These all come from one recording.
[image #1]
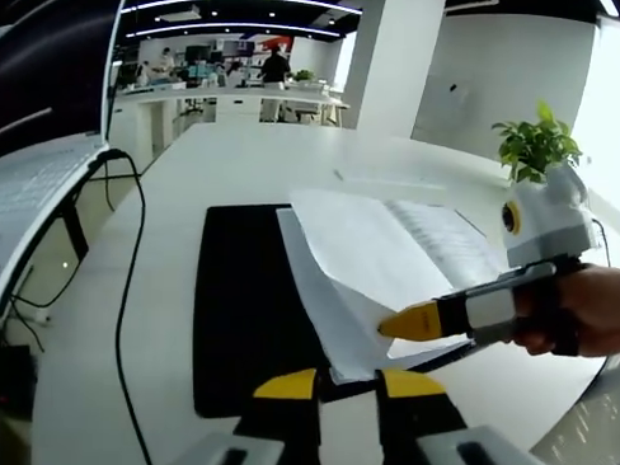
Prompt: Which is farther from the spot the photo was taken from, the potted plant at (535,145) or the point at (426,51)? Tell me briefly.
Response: The point at (426,51) is farther.

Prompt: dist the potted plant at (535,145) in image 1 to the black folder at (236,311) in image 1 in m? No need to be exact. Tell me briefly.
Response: Roughly 1.0 m in a straight line.

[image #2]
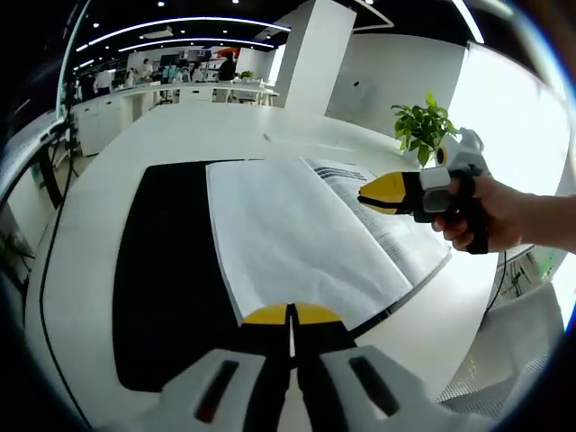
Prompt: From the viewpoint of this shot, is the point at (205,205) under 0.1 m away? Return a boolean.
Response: False

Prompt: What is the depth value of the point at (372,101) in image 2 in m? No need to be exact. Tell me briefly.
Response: Roughly 2.5 m from the viewpoint.

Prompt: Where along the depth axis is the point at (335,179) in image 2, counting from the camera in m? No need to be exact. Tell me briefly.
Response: Around 0.3 m.

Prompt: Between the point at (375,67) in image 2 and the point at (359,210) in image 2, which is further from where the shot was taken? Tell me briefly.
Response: I'd go with the point at (375,67) in image 2.

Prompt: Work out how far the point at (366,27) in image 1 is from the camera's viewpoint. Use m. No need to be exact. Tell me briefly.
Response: 2.4 m or so.

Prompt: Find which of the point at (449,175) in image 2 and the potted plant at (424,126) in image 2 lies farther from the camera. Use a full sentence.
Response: The potted plant at (424,126) in image 2 is the farther one.

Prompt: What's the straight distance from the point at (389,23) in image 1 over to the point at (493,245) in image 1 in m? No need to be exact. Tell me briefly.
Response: roughly 2.9 m

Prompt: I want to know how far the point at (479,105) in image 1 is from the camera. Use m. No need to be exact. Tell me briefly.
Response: 2.4 m or so.

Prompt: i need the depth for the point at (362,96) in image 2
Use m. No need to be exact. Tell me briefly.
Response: Close to 2.6 m.

